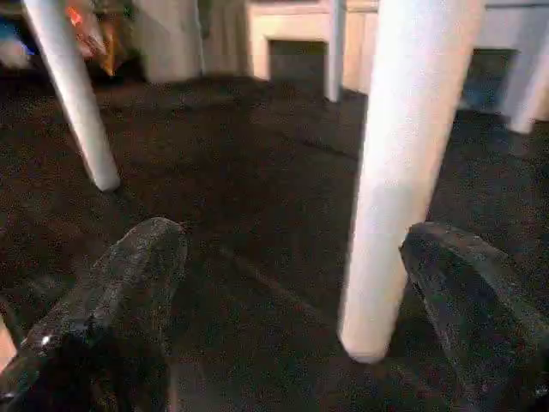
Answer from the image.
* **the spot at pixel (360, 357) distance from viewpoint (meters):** 0.201
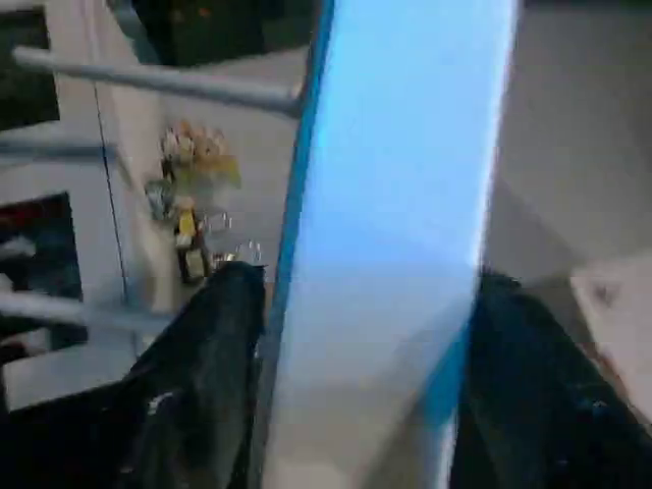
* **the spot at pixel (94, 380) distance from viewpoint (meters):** 0.582
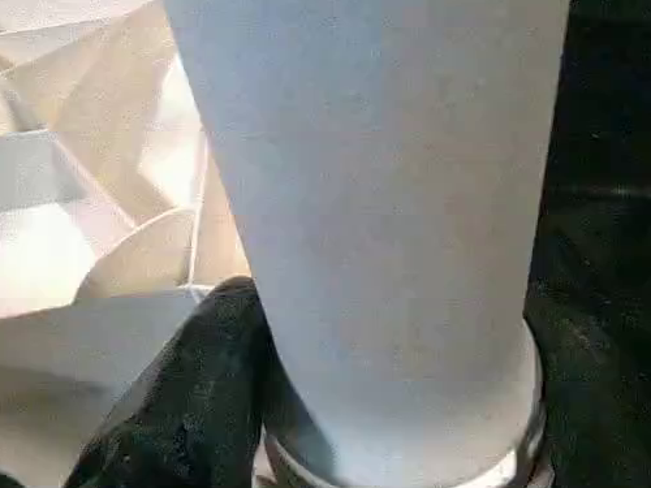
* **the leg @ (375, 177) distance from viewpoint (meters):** 0.050
